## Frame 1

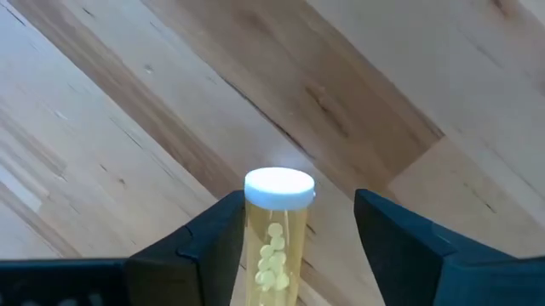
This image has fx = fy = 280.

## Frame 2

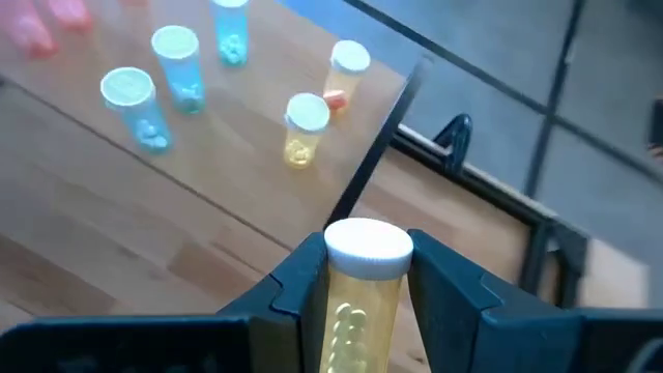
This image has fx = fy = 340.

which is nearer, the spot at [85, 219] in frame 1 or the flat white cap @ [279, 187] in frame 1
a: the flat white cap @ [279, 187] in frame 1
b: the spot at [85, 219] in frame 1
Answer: a
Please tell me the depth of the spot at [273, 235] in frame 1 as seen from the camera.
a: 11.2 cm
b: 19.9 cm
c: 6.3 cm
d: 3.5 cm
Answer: a
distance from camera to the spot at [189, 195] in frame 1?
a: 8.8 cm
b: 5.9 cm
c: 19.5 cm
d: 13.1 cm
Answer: d
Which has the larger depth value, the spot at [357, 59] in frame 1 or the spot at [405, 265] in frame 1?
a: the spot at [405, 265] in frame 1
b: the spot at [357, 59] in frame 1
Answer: b
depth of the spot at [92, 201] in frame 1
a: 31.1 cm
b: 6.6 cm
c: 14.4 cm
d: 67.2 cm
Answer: c
